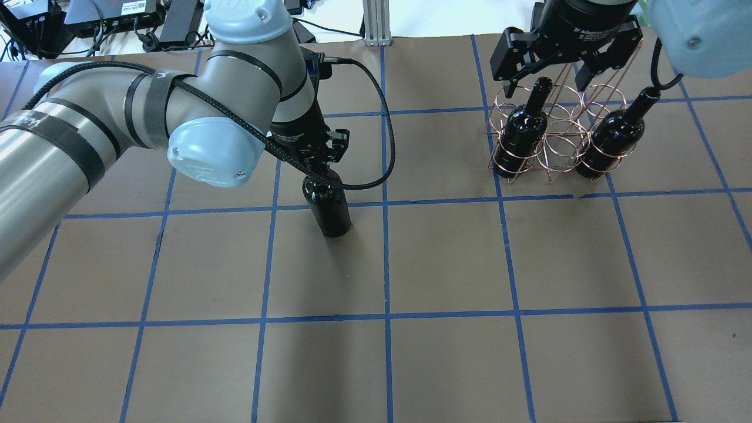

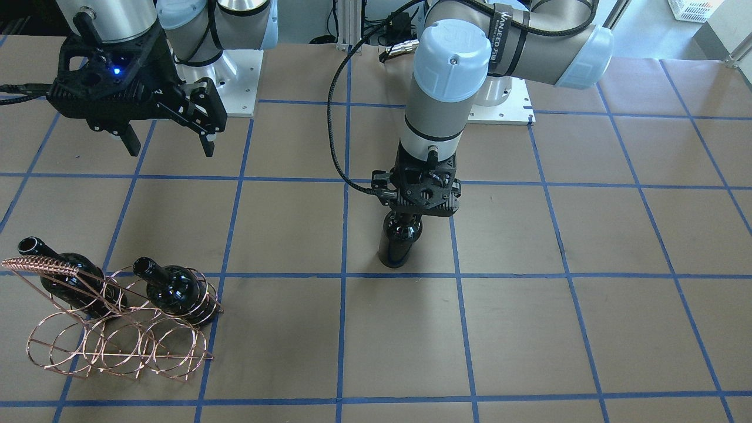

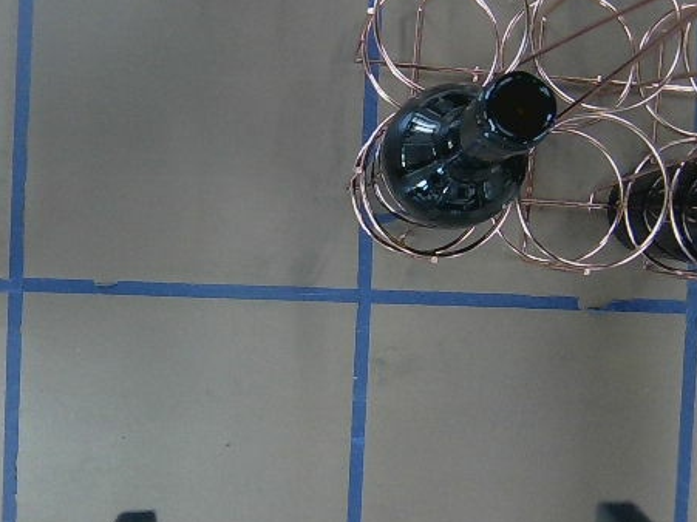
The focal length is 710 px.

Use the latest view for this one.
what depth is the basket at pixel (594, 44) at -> 512 mm
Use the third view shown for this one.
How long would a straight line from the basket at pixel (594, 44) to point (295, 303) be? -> 281 mm
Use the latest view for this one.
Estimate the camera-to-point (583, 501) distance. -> 523 mm
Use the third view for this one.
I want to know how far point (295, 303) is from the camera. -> 506 mm
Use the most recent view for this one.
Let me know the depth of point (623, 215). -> 470 mm
